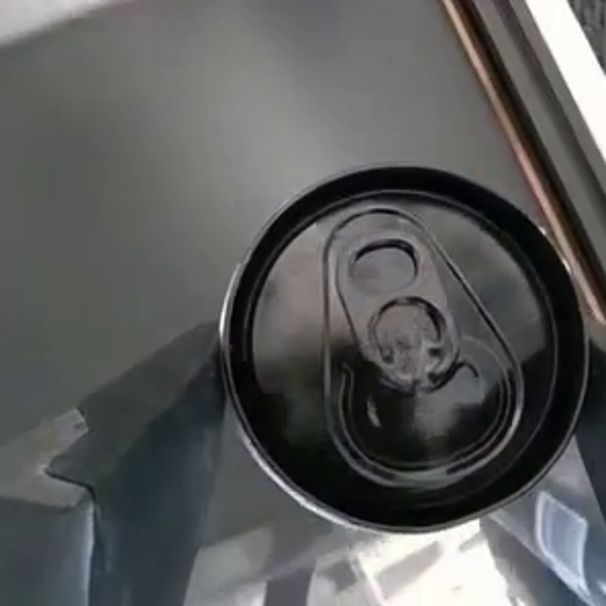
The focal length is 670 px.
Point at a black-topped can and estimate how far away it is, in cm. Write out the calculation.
Location: (405, 372)
Edges: (404, 168), (404, 529)
Size in pixels = 529 - 168 = 361 px
Real size ≈ 5.5 cm
Distance from the camera = focal length * real size / size in pixels = 670 * 5.5 / 361 = 10.2 cm
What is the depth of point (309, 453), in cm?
10.0
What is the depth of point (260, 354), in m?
0.10
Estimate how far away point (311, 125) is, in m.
0.27
